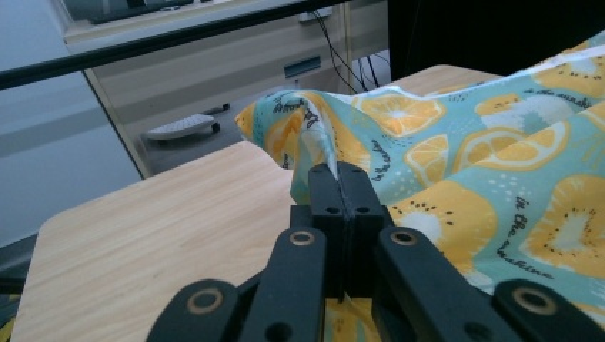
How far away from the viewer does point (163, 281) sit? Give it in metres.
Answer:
0.312 m
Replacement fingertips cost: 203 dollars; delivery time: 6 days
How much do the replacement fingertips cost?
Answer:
The replacement fingertips cost 203 dollars.
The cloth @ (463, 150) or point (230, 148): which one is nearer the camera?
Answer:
the cloth @ (463, 150)
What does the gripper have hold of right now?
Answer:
A patterned fruit-print cloth
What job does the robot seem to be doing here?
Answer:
It seems to be lifting or moving a piece of fabric on a table.
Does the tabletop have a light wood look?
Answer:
Yes, the tabletop has a pale wood-grain look.
